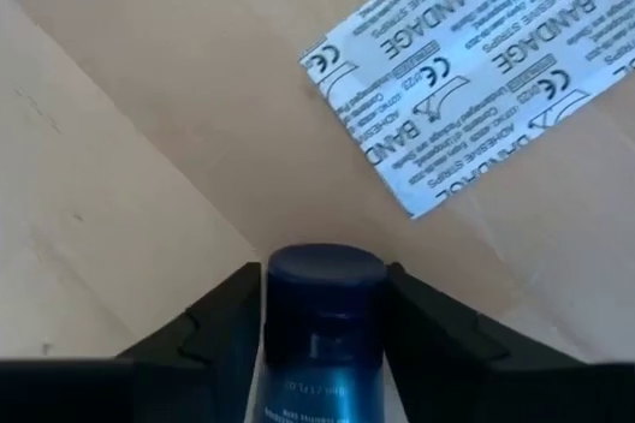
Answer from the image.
For a straight-on approach to the bandage sachet, shift the end effector 41 mm right and 51 mm up.
The distance from the fingertips to the dark blue tube is 24 mm.
The approach-axis offset between the TCP and the bandage sachet is 13 mm.
